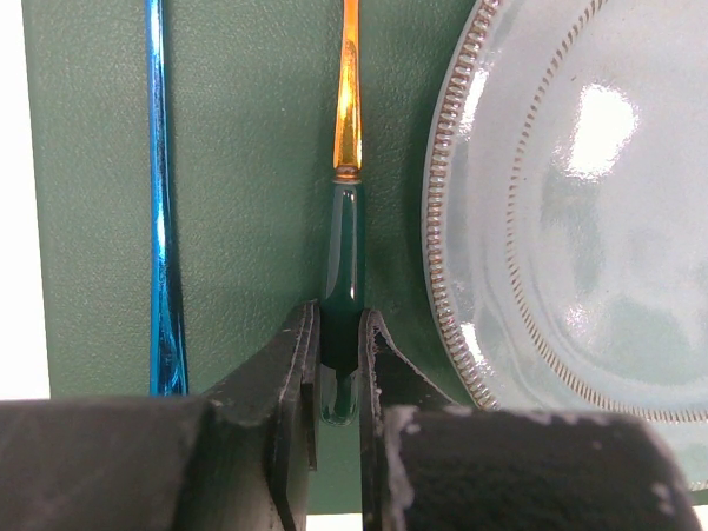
How far into the scene is the shiny blue utensil @ x=159, y=191, counting from the camera?
Answer: About 13.2 centimeters.
How far are the shiny blue utensil @ x=159, y=191 and the gold utensil @ x=346, y=120 from each other?
Answer: About 5.7 centimeters.
The spot at pixel x=147, y=395 and the gold utensil @ x=346, y=120: which of them is farther from the lens?
Answer: The spot at pixel x=147, y=395.
Report the point-to-point distance between the spot at pixel x=322, y=127 and the spot at pixel x=527, y=232.
Answer: About 7.2 centimeters.
I want to know how far the spot at pixel x=603, y=490 is from the spot at pixel x=370, y=80.
Answer: About 12.5 centimeters.
Where along the depth axis is the spot at pixel x=677, y=266, counting from the camera?
Answer: About 15.9 centimeters.
